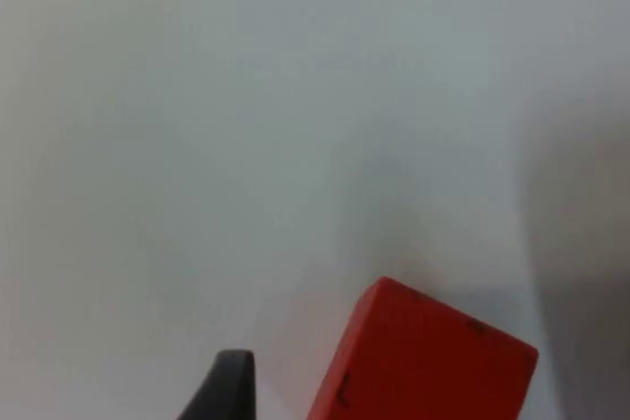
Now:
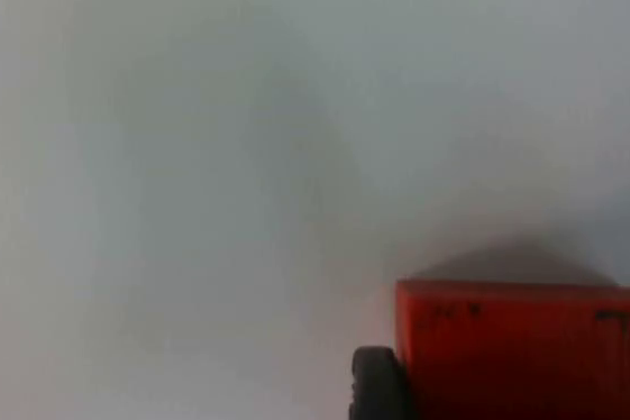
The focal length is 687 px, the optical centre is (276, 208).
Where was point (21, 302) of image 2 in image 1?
[59, 292]
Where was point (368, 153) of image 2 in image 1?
[314, 250]
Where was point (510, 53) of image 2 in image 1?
[411, 212]
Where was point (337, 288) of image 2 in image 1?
[275, 331]
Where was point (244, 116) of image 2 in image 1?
[241, 208]
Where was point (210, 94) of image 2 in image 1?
[223, 190]
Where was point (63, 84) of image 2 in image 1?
[130, 160]
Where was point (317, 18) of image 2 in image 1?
[301, 162]
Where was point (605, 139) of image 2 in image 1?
[457, 277]
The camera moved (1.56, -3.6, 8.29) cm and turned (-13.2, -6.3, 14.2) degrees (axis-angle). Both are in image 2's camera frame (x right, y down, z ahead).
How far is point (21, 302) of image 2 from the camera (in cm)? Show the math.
Same point in image 1: (59, 292)
Lens distortion: small
With the camera's turn undone = (59, 292) rotated by (13.2, 6.3, -14.2) degrees = (148, 174)
Shift in y = 174 - 302 = -128 px
Pixels from centre = 174 - 208 = -34 px
Depth = (focal length * move down - pixels from centre * move ahead) / shift = (687 * (-3.6) - (-34) * 8.29) / (-128) = (-2473.2 - (-281.86)) / (-128) = -2191.34 / (-128) = 17.1 cm
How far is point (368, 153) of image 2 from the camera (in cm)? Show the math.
Same point in image 1: (314, 250)
Lens distortion: small
With the camera's turn undone = (314, 250) rotated by (13.2, 6.3, -14.2) degrees = (381, 71)
Shift in y = 71 - 153 = -82 px
Pixels from centre = 71 - 208 = -137 px
Depth = (focal length * move down - pixels from centre * move ahead) / shift = (687 * (-3.6) - (-137) * 8.29) / (-82) = (-2473.2 - (-1135.73)) / (-82) = -1337.47 / (-82) = 16.3 cm
